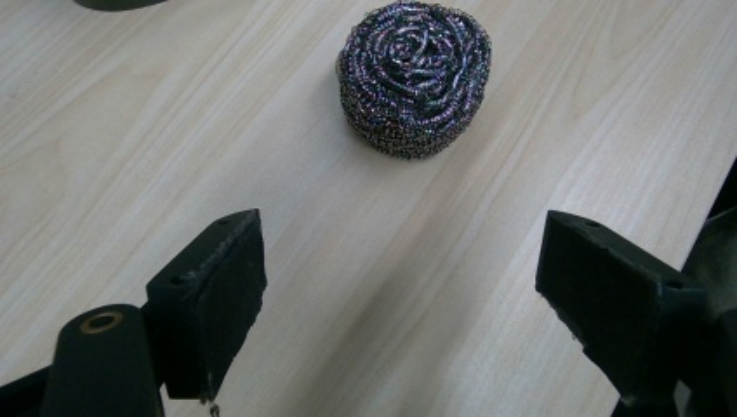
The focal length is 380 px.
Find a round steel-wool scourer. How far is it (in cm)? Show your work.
Pixel: (412, 65)
Edge pixels: (338, 62), (482, 96)
Span in the image = √((482 - 338)² + (96 - 62)²) = 148 px
True span ≈ 5.5 cm
Distance from the camera = focal length · true span / span in the image = 380 · 5.5 / 148 = 14.1 cm
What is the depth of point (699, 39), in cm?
18.4
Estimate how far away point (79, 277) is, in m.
0.152
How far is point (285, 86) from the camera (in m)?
0.175
